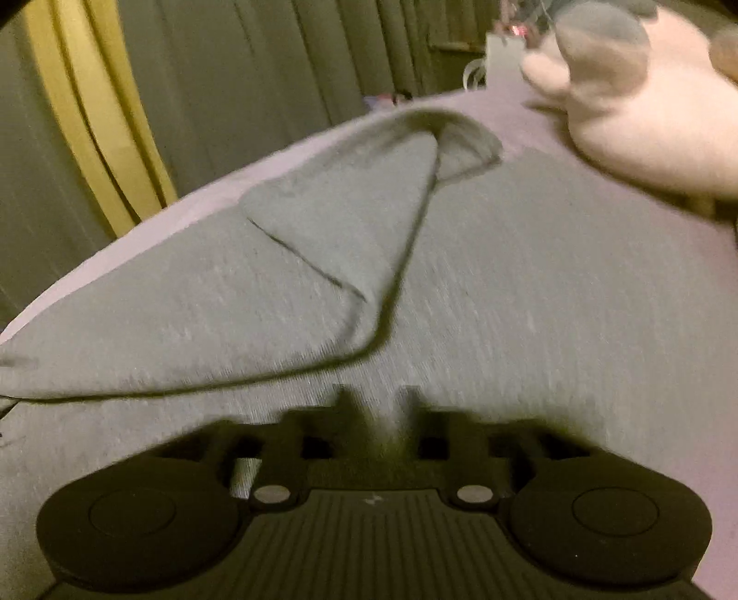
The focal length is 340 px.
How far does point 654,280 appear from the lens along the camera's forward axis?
0.545 feet

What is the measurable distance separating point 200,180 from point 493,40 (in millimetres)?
961

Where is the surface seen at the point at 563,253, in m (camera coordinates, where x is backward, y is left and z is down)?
(-0.194, -0.120, -0.041)

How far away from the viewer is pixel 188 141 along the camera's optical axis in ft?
2.743

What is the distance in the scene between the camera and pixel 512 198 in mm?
238

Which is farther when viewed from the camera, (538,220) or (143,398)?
(538,220)

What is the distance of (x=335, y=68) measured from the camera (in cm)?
87.7

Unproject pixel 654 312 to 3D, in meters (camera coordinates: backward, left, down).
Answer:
(-0.147, -0.157, -0.003)

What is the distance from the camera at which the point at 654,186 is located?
0.233m

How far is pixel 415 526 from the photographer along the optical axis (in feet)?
0.164

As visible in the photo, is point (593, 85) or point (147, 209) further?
point (147, 209)

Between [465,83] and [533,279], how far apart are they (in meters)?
0.858

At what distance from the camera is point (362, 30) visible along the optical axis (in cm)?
81.5

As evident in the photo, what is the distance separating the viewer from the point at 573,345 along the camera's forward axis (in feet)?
0.486

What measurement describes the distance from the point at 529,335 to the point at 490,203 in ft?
0.400

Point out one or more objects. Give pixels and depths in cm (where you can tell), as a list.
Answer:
- plush toy (646, 105)
- pants (531, 313): 16.7 cm

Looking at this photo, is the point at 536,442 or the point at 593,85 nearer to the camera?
the point at 536,442

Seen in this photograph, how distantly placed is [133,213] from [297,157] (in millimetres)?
832
